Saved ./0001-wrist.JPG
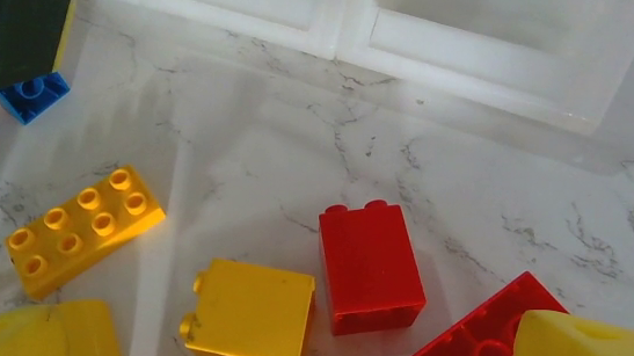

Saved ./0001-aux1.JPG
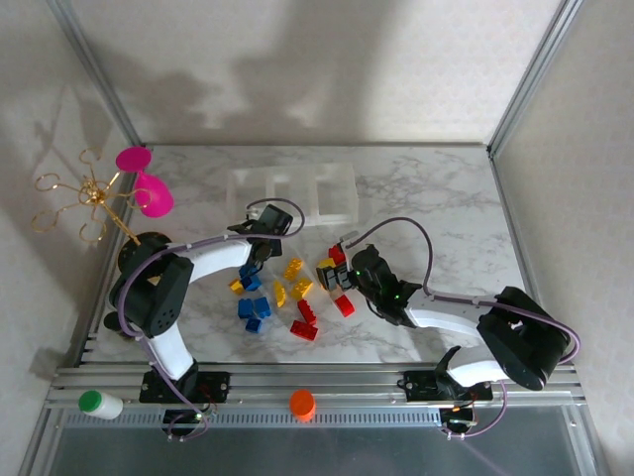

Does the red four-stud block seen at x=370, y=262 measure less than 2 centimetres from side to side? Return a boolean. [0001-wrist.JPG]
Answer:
false
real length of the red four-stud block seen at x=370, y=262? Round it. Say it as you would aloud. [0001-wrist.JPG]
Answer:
five centimetres
